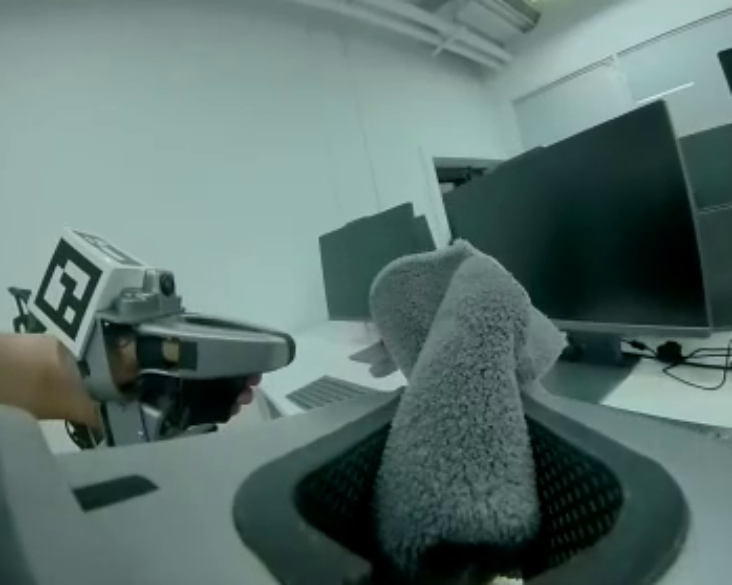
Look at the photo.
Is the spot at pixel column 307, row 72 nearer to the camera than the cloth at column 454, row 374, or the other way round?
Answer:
cloth at column 454, row 374
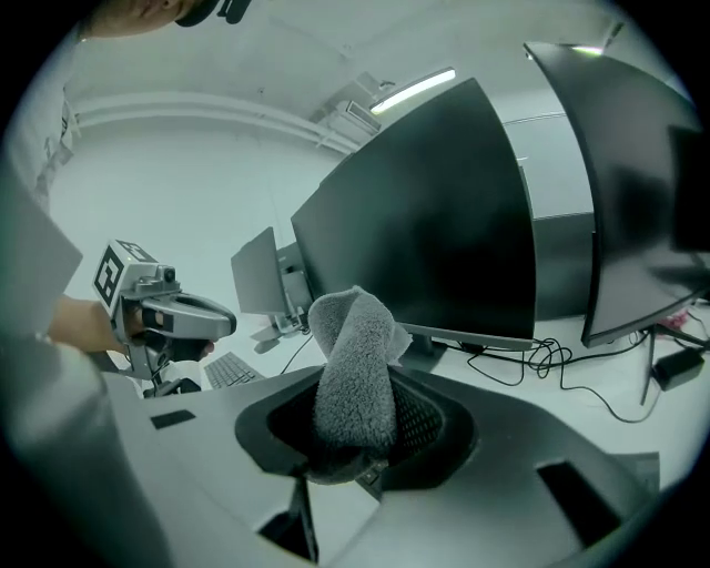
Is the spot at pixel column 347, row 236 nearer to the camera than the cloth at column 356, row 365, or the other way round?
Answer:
cloth at column 356, row 365
